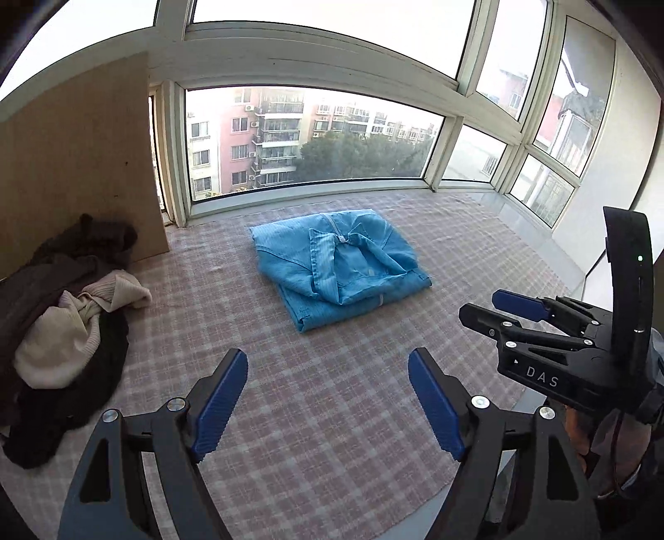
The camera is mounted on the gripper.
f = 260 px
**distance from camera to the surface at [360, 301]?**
The camera is 373 mm from the surface at [360, 301].

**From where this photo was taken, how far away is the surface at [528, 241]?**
It's about 756 mm away.

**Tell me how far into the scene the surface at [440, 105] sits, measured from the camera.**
Estimated at 545 mm.

